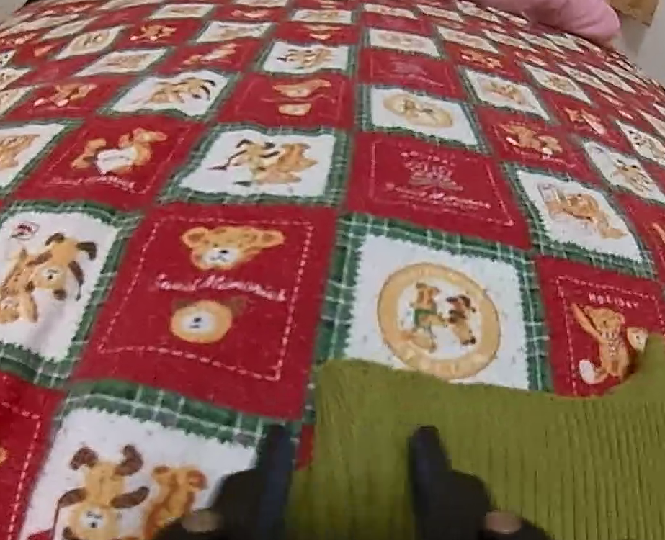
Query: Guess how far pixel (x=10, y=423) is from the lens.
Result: Around 11.6 cm.
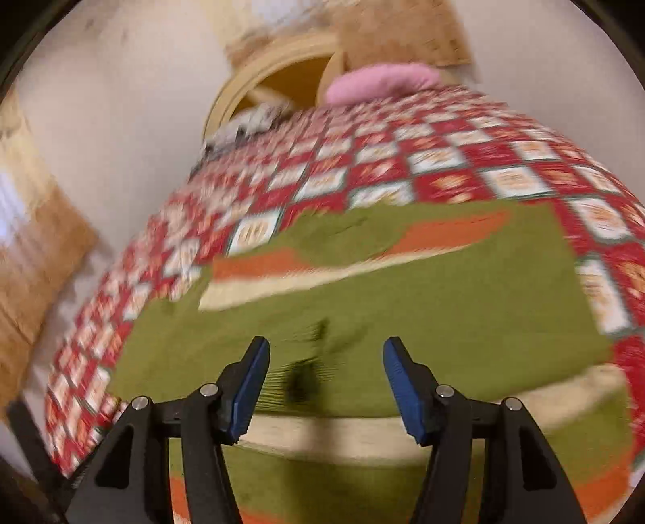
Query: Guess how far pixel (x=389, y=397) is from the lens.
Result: Around 13.4 cm.
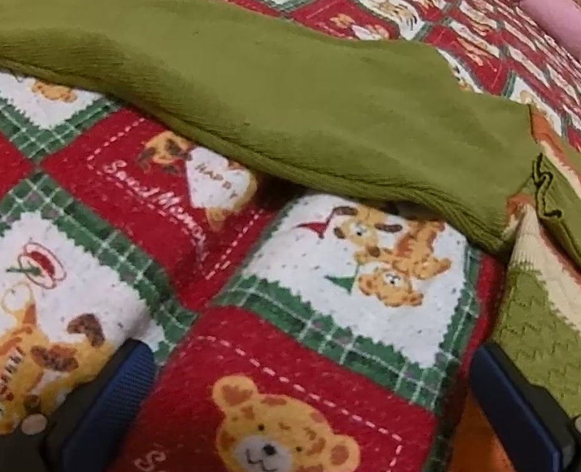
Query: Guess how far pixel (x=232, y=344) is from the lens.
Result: Around 9.5 cm.
